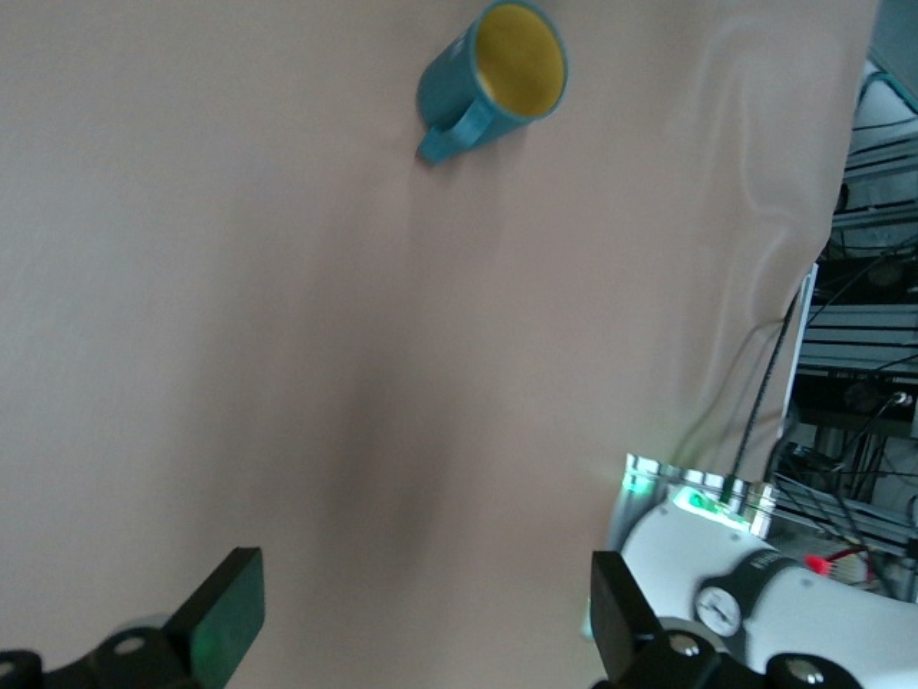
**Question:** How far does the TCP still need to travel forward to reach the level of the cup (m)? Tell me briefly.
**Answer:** That'd be 0.277 metres.

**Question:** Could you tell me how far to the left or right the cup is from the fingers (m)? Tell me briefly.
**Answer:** Maybe 0.036 metres right.

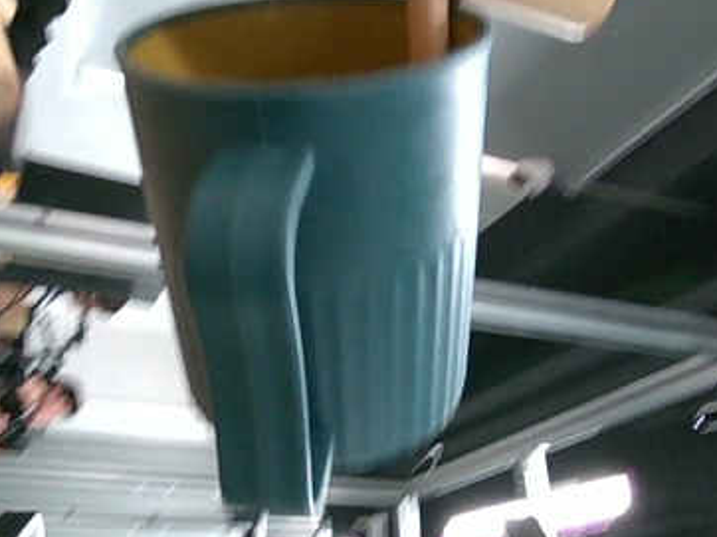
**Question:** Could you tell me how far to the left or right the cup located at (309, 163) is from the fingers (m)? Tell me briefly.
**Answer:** Maybe 0.008 metres right.

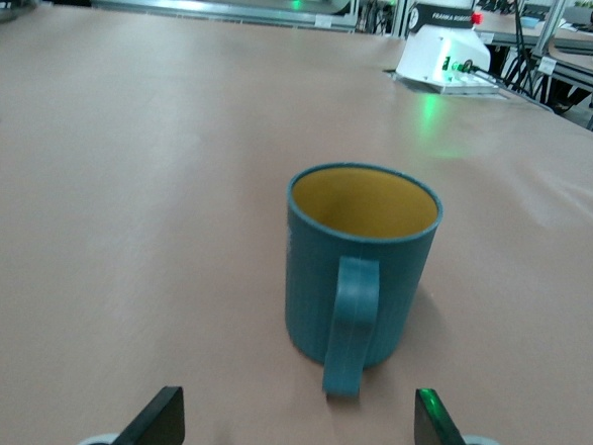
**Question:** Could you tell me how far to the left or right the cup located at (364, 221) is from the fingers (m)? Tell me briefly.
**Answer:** Maybe 0.034 metres right.

